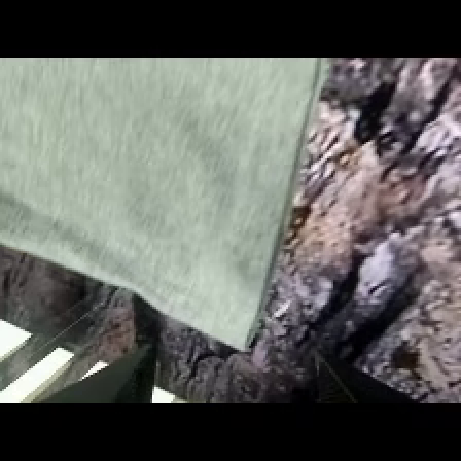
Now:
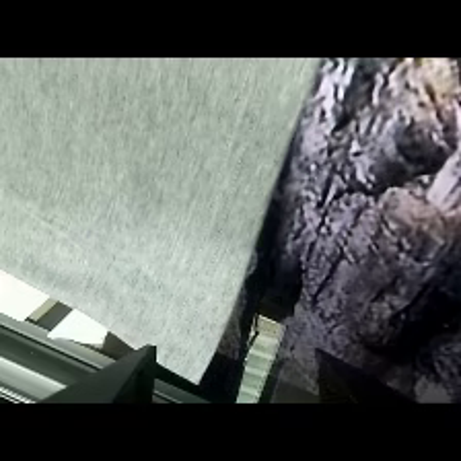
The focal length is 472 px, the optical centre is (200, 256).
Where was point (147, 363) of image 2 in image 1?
on the gripper
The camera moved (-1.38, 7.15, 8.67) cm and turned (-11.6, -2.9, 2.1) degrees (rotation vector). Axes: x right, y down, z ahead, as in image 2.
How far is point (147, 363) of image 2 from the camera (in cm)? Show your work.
Match in image 1: it moves with the camera, so can't triangulate
Depth by eye ≈ 15.1 cm
